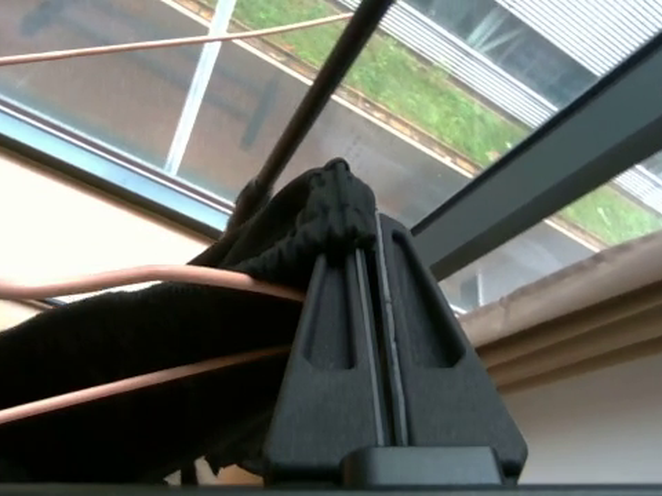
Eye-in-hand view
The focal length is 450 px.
**Question:** quick q: the point at (57,166) under 2 meters from the cam? Return a boolean.
**Answer:** True

**Question:** For this image, determine the depth of the point at (42,233). Roughly is fine.
**Answer:** 1.07 meters

**Question:** what is distance of the point at (64,178) to the camera
Roughly is fine.
**Answer:** 1.15 meters

**Question:** depth of the point at (32,175)
Roughly is fine.
**Answer:** 1.12 meters

**Question:** What depth does the camera see the point at (156,228) at? Roughly is fine.
**Answer:** 1.21 meters

